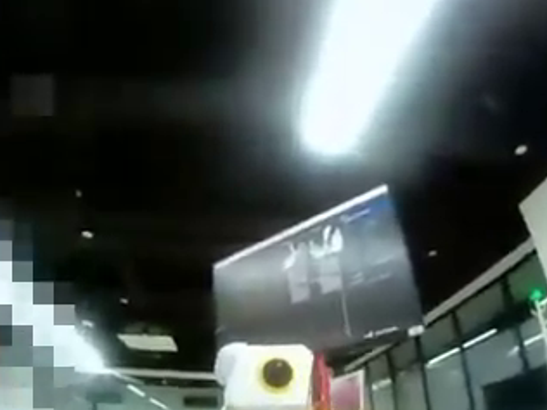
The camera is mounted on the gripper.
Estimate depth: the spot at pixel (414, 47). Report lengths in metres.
1.742 metres.
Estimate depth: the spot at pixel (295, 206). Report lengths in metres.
2.744 metres.
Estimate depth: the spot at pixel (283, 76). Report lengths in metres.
1.969 metres.
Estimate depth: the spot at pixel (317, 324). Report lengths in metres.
0.766 metres.
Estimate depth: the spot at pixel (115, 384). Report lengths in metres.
4.569 metres.
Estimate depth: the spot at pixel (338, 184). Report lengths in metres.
2.555 metres.
